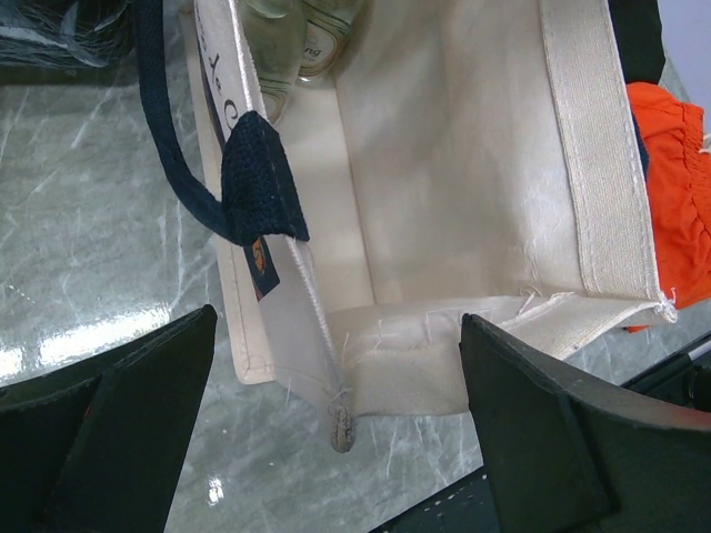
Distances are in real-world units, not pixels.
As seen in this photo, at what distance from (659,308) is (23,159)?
0.410 metres

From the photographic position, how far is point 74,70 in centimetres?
35.1

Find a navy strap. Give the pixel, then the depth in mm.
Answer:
[173, 146], 250 mm

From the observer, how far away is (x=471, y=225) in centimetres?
26.0

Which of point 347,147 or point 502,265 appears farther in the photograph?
point 347,147

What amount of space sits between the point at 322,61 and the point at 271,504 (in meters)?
0.373

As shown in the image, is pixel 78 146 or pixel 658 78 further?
pixel 658 78

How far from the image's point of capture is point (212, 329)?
0.151m

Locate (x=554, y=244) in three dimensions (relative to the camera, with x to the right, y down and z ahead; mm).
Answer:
(92, -11, 198)

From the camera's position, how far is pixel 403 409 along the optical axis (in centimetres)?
14.6

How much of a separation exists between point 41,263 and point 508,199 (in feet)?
1.056

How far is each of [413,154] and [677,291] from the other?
418 mm

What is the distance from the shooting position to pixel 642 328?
485 millimetres

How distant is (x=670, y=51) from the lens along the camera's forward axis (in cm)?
66.6

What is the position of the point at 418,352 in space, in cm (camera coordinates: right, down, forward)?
(2.4, 3.1, 16.3)

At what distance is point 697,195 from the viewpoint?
0.546m

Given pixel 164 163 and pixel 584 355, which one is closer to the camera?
pixel 164 163

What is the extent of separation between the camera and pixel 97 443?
0.084 metres
